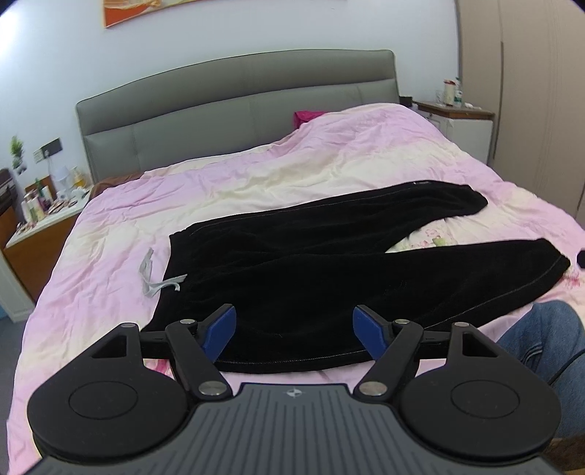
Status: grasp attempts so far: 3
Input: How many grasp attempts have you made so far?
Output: I have made 3 grasp attempts so far.
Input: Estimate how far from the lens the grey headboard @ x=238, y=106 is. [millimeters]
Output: 1210 mm
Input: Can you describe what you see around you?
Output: I see a bedroom with a bed that has a tall grey headboard and a pale pink and white cover, with a black garment spread out on top. There are cabinets with items on them on both sides of the bed, and someone's denim-clad leg is visible at the right. My black gripper with blue-tipped fingers is in the foreground.
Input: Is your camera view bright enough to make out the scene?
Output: Yes, the scene is brightly lit and easy to make out.
